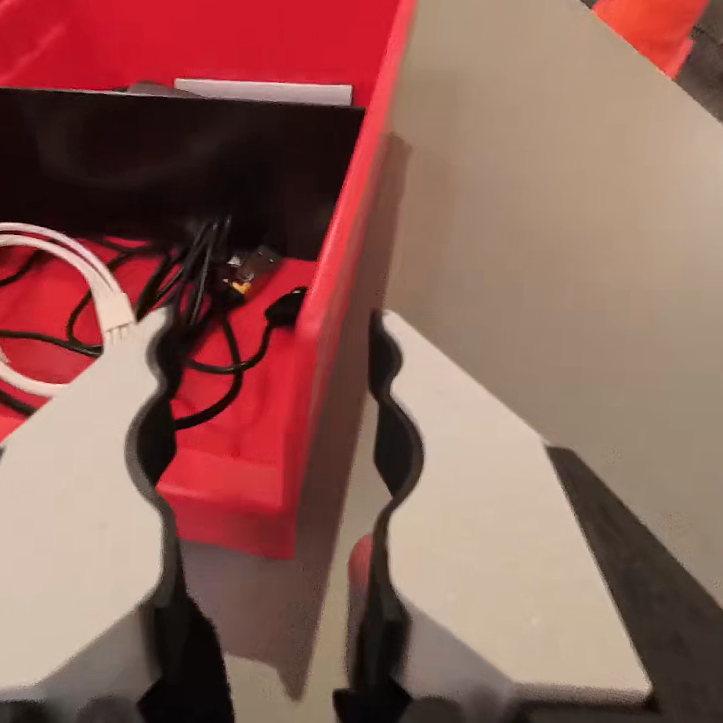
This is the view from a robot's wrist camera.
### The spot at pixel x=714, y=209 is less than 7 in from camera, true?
no

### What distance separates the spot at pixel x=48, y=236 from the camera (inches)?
Approximately 11.2 in.

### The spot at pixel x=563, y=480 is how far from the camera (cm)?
I'd say 9.1 cm.

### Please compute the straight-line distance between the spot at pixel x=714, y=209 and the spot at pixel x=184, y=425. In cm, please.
I'd say 26.8 cm.

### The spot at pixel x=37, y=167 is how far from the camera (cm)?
26.2 cm.

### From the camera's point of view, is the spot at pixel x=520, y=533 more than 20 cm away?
no

